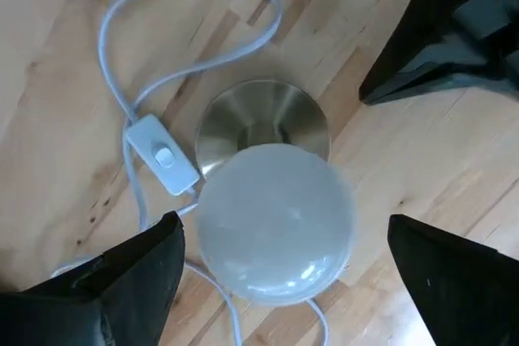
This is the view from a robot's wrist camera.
**Question:** Compared with the inline switch at [167, 158], does the bulb at [274, 226] need the focus ring turned more toward infinity?
**Answer:** no

**Question:** Cutting a taut straight cable from the camera to each object, which object, the inline switch at [167, 158] or the bulb at [274, 226], gets the shorter cable?
**Answer:** the bulb

**Question:** One person says the inline switch at [167, 158] is left of the bulb at [274, 226] in the camera view; another says right. Which word did the mistaken person use: left or right?
**Answer:** right

**Question:** When a scanner sweeps this picture from top to bottom, does it reach the inline switch at [167, 158] earlier than the bulb at [274, 226]?
**Answer:** yes

**Question:** Reading the objects left to right like words in a sentence, does the bulb at [274, 226] come before or after the inline switch at [167, 158]?
**Answer:** after

